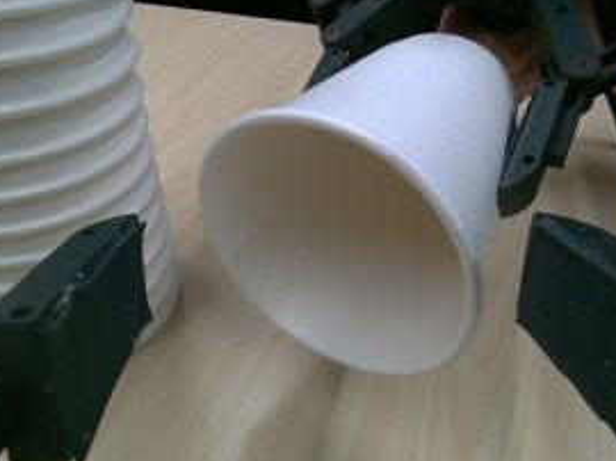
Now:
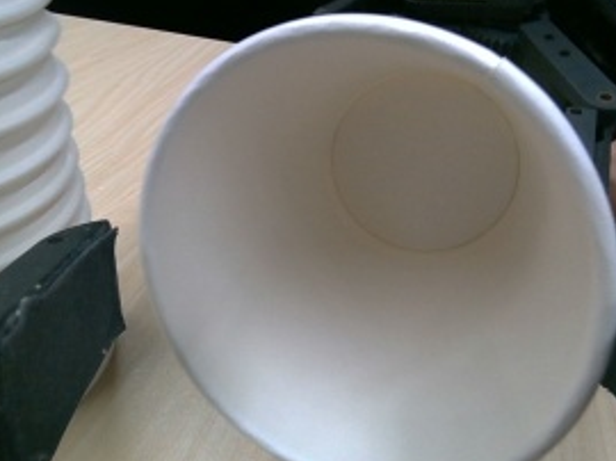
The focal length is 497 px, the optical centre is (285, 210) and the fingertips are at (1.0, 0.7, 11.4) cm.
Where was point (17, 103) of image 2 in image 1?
[102, 69]
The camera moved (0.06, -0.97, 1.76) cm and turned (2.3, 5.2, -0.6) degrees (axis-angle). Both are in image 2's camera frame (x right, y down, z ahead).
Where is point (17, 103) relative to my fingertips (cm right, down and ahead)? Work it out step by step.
Same point in image 1: (102, 69)
Lens distortion: small
Corrected for the turn = (102, 69) rotated by (-2.3, -5.2, 0.6) degrees = (53, 83)
Parallax in x = 53 - 17 = 36 px
Pixels from centre = 53 - 285 = -232 px
Depth = (focal length * move right - pixels from centre * move ahead) / parallax = (497 * 0.06 - (-232) * 1.76) / 36 = (29.82 - (-408.32)) / 36 = 438.14 / 36 = 12.2 cm
Right of the camera = (x - centre x) * depth / focal length = (17 - 285) * 12.2 / 497 = -6.6 cm
Down from the camera = (y - centre y) * depth / focal length = (103 - 210) * 12.2 / 497 = -2.6 cm
From the fingertips = (right, down, depth) - fingertips = (-6.6, -2.6, 12.2) - (1.0, 0.7, 11.4) = (-7.6, -3.3, 0.8) cm
Would closing now pinch that exact spot? no
